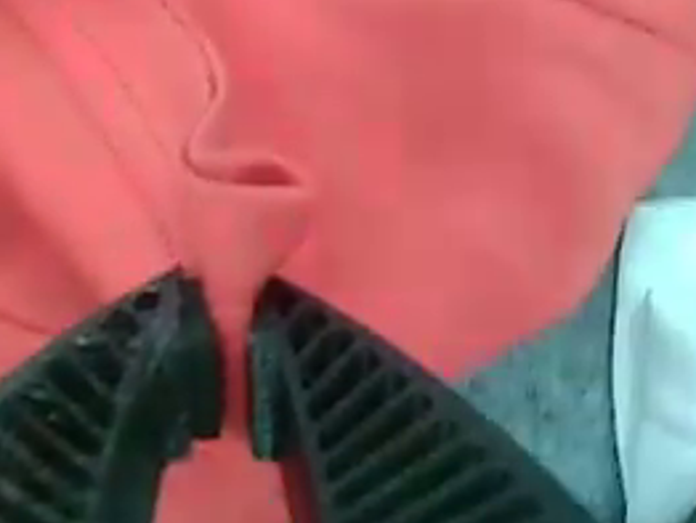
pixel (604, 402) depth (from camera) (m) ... 0.237
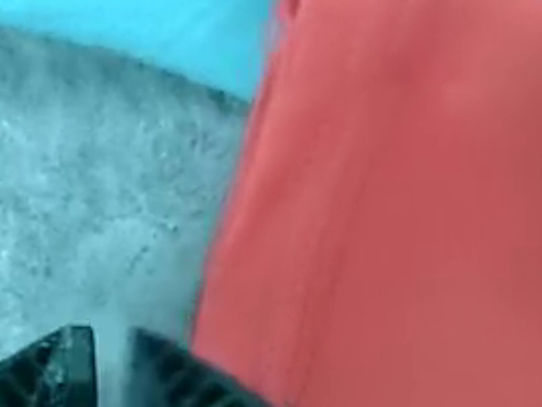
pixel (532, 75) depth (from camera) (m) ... 0.125
